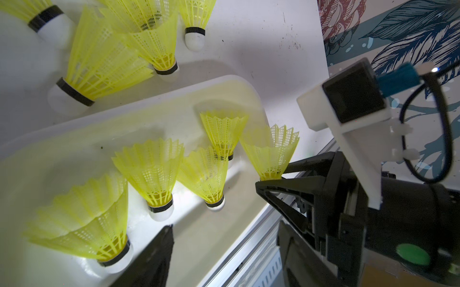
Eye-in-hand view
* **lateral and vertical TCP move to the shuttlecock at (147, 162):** 3.0 in left, then 0.1 in up
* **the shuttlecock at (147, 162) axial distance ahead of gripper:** 2.5 in
